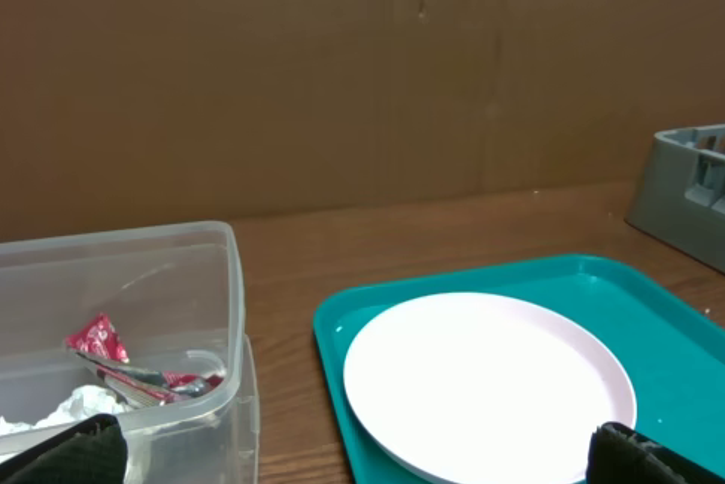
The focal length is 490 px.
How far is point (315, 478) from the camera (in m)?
0.282
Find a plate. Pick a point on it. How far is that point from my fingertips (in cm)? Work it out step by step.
Where the fingertips would meet: pixel (354, 442), depth ~ 9.5 cm
Plate: pixel (485, 386), depth ~ 33.7 cm
Forward = object depth - fingertip depth = 33.7 - 9.5 = 24.2 cm
Right of the fingertips ~ 8.9 cm
Down from the fingertips ~ 4.7 cm
Distance = sqrt(forward**2 + right**2 + down**2) = sqrt(24.2**2 + 8.9**2 + 4.7**2) = 26.2 cm
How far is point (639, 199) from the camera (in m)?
0.566
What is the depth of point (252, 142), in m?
0.563
